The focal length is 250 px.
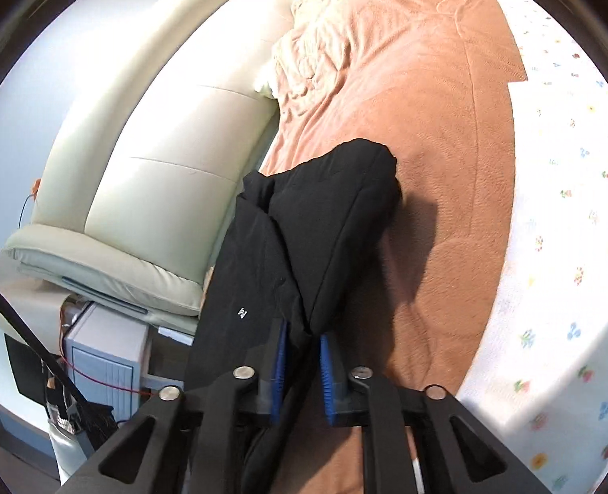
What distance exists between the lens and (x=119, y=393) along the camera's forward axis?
487 millimetres

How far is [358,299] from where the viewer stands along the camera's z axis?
15.1 cm

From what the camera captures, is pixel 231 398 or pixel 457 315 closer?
pixel 231 398

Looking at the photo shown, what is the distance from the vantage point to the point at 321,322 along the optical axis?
11.1 centimetres

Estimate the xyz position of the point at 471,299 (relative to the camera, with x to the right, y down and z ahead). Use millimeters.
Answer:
(74, 21, 92)

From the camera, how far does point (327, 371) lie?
0.080 m

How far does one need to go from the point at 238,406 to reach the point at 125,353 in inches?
27.53

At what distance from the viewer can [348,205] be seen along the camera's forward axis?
0.392 feet

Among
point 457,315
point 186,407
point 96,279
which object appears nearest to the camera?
point 186,407

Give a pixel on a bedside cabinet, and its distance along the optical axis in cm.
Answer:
(105, 351), 47.7 cm

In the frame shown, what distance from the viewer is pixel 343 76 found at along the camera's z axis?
265 mm

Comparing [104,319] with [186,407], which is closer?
[186,407]

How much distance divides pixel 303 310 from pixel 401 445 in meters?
0.082

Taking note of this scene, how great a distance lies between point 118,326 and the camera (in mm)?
612

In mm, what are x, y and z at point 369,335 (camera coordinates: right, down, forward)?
(38, 50, 135)

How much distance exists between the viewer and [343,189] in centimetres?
13.0

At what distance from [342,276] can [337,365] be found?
43 mm

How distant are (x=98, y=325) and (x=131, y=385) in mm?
221

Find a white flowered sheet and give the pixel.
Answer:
(565, 233)
